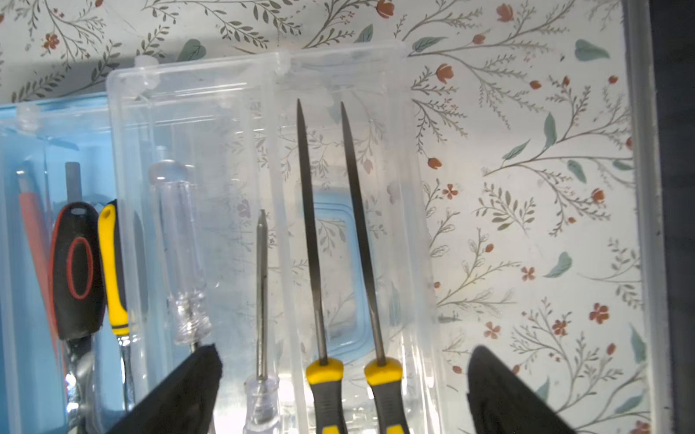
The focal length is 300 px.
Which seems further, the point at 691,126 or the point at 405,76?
the point at 691,126

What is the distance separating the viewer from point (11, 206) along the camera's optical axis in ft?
0.773

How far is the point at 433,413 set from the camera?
25.8 cm

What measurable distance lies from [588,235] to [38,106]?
392 mm

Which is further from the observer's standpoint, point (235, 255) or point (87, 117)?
point (235, 255)

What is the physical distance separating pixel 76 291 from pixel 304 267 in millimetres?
142

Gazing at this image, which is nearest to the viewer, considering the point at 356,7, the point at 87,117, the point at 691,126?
the point at 87,117

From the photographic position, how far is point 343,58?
24.7cm

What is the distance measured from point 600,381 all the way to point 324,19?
0.373m

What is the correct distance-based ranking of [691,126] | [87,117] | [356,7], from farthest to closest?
[691,126] → [356,7] → [87,117]

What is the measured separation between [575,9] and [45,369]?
530mm

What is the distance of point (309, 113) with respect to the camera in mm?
248

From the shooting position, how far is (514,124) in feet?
0.832

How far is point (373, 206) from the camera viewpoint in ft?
0.826

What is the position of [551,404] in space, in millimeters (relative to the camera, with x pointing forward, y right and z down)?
(261, 171, 146)

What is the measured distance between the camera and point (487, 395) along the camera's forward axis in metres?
0.090

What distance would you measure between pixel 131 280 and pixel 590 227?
0.339 meters

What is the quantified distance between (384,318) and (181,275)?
17.0cm

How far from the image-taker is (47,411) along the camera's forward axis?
24.5 centimetres

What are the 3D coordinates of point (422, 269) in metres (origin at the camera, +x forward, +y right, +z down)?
(0.255, 0.063, 0.041)

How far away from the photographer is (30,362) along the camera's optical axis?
24.1cm

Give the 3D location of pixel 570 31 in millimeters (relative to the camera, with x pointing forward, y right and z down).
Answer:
(253, 197, -154)
